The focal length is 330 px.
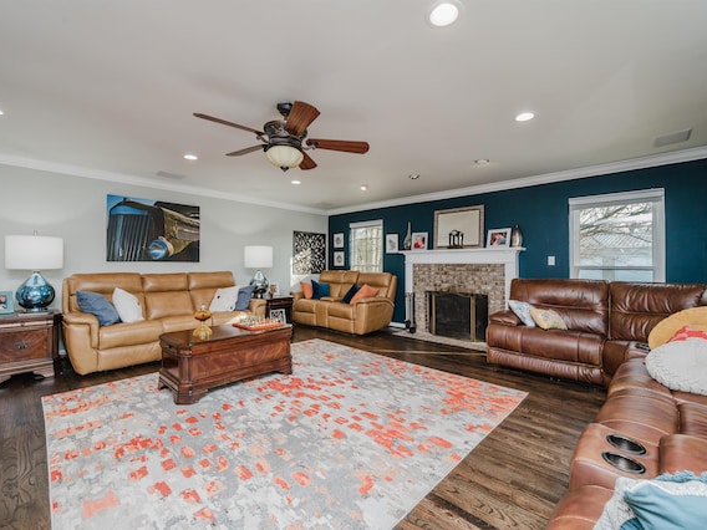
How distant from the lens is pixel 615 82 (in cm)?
222

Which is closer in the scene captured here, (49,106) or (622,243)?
(49,106)

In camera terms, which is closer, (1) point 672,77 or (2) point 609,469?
(2) point 609,469

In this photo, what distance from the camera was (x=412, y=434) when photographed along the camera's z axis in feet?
7.28

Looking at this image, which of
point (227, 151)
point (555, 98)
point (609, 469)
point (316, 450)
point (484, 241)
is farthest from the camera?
point (484, 241)

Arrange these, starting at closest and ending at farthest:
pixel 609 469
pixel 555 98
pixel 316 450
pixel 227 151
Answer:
pixel 609 469, pixel 316 450, pixel 555 98, pixel 227 151

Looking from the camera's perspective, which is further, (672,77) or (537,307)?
(537,307)

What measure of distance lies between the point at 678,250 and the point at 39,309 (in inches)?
275

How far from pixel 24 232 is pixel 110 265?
3.00ft

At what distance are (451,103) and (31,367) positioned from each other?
4.58 metres

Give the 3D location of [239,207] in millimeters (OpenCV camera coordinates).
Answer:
(-2008, -1020, 5765)

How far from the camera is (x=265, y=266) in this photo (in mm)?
5633

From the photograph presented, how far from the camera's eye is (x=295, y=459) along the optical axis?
1.92 m

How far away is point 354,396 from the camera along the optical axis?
2836mm

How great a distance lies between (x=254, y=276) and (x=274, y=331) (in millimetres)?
2722

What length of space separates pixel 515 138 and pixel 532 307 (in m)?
1.84

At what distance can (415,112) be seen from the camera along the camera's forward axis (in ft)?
8.71

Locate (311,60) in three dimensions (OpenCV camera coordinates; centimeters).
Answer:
(-25, -124, 198)

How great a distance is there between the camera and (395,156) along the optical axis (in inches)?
146

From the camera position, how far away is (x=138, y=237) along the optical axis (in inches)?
181

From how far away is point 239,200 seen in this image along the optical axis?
575cm

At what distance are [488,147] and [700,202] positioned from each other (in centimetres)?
233

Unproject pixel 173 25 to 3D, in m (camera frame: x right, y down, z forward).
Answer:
(-0.94, -1.25, 1.70)
